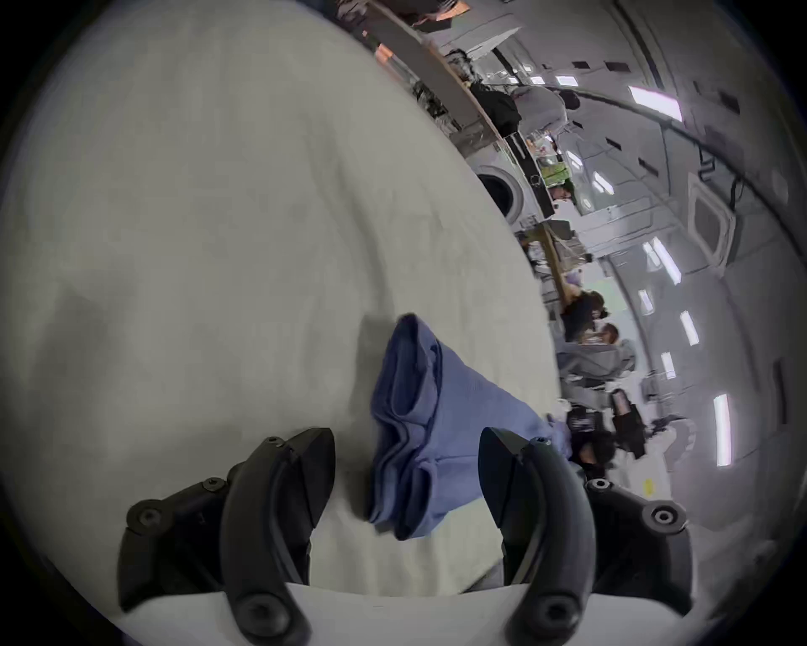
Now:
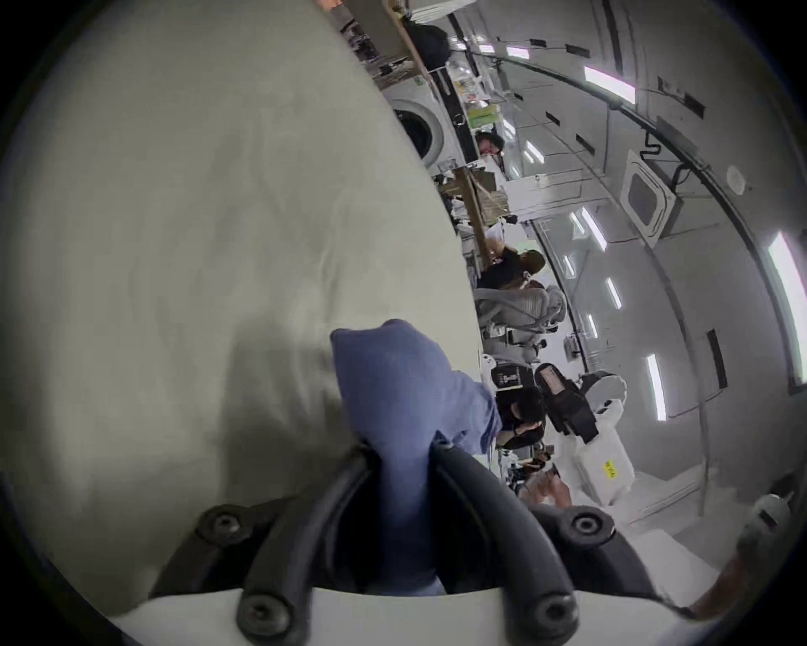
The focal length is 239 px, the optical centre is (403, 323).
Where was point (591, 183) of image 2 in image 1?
[660, 210]
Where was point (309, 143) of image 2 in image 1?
[474, 277]
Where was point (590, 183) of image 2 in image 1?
[659, 210]
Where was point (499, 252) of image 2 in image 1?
[575, 295]
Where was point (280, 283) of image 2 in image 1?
[482, 368]
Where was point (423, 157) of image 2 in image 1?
[506, 215]
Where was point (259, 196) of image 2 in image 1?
[472, 326]
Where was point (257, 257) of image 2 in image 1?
[476, 357]
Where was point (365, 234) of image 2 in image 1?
[499, 327]
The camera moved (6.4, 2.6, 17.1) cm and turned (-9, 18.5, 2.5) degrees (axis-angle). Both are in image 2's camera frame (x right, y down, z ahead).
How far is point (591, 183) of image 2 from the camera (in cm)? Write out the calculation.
In image 1: (660, 210)
Lens distortion: too large to triangulate
Depth ≈ 461.9 cm
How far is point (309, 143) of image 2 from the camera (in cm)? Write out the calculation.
In image 1: (474, 277)
Lens distortion: too large to triangulate
Depth ≈ 14.2 cm
